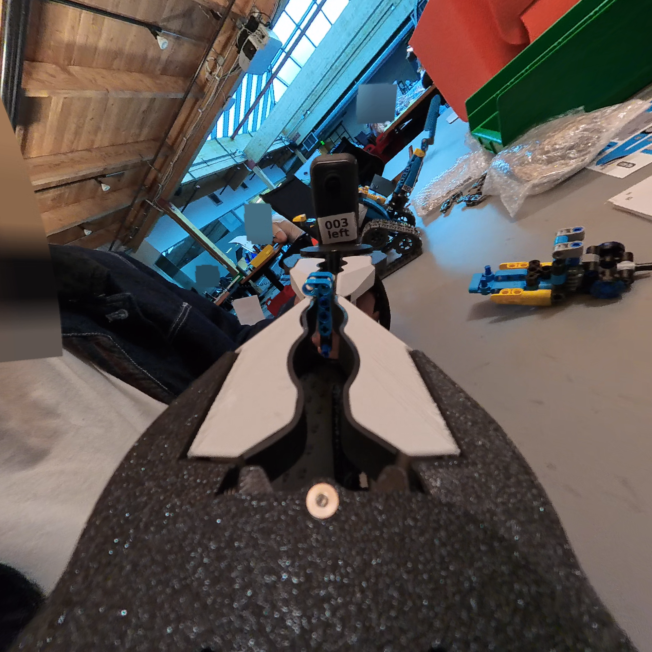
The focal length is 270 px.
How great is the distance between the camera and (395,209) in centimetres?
46.1

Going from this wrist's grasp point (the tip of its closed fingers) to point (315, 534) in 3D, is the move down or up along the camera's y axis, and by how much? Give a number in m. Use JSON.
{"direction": "down", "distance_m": 0.051}

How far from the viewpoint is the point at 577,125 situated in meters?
0.276

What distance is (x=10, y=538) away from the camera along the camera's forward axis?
0.187m

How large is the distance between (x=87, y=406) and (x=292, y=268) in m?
0.232

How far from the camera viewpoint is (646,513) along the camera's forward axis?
0.111m

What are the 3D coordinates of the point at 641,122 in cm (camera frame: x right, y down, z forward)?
(32.6, -21.0, 28.2)

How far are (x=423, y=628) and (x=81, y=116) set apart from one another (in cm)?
513.5

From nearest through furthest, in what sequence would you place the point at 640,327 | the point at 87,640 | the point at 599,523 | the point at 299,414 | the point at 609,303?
the point at 87,640 < the point at 299,414 < the point at 599,523 < the point at 640,327 < the point at 609,303

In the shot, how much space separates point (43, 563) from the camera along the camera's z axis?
0.623 ft

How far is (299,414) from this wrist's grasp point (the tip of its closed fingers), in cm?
8.9

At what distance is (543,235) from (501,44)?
1.510ft

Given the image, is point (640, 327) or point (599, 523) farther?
point (640, 327)

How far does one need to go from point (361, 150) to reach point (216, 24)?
3.277 meters

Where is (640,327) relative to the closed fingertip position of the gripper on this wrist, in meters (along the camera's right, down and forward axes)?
(0.182, 0.016, 0.005)

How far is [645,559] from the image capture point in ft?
0.340

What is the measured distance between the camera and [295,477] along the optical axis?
23.8cm

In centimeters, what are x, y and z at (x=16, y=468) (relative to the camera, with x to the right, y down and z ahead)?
(-23.4, 10.8, 20.7)

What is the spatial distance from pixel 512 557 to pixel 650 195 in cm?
31.0

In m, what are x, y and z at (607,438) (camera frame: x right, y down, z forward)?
(0.139, 0.055, 0.134)

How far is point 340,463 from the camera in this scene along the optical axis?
0.765 ft

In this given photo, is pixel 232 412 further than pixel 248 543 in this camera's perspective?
Yes

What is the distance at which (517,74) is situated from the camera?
469 millimetres

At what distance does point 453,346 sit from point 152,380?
0.315 m

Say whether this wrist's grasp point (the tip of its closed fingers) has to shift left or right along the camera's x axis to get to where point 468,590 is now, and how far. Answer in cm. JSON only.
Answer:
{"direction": "right", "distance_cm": 2.2}

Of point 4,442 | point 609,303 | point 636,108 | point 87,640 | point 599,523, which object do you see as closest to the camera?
point 87,640
